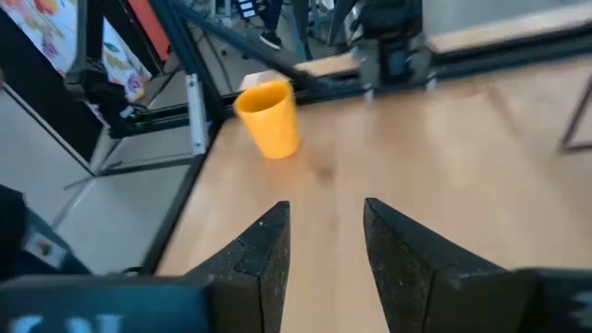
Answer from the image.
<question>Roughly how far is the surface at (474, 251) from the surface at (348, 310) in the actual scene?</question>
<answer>Approximately 13.9 centimeters</answer>
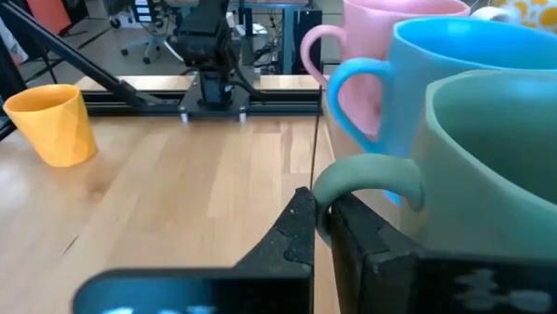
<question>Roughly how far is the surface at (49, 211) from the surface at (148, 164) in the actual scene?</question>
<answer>Approximately 13.1 centimeters</answer>
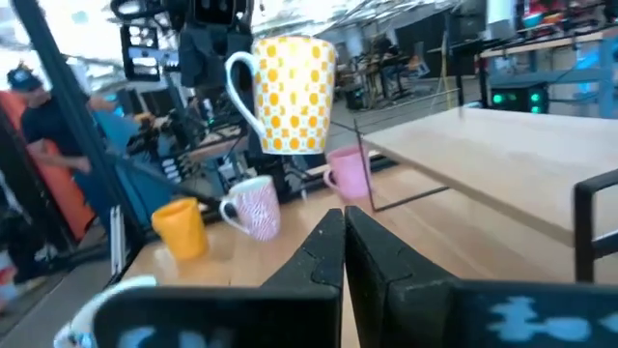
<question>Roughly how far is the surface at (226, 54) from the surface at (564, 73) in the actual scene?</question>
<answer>Approximately 352.0 centimeters</answer>
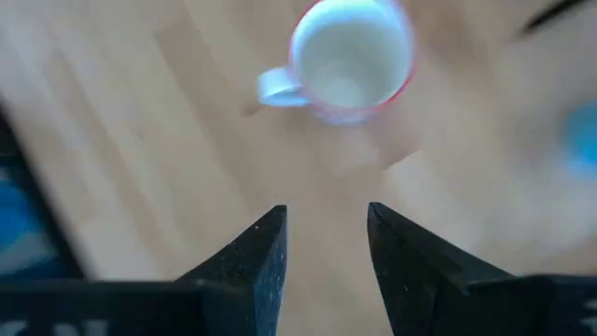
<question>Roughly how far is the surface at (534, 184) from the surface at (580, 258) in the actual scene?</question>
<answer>Approximately 7.8 centimeters</answer>
